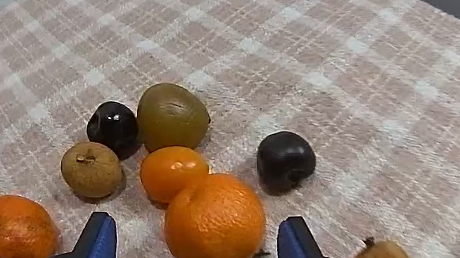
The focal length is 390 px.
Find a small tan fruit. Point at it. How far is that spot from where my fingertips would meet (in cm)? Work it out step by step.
Where the fingertips would meet: at (196, 231), depth: about 12.9 cm
Small tan fruit: at (90, 167), depth: about 16.5 cm
Ahead = object depth - fingertip depth = 16.5 - 12.9 = 3.6 cm
Right of the fingertips: about -4.6 cm
Down from the fingertips: about -1.8 cm
Distance = sqrt(ahead^2 + right^2 + down^2) = sqrt(3.6^2 + (-4.6)^2 + (-1.8)^2) = 6.1 cm
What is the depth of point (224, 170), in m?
0.175
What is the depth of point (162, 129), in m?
0.171
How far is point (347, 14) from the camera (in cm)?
22.2
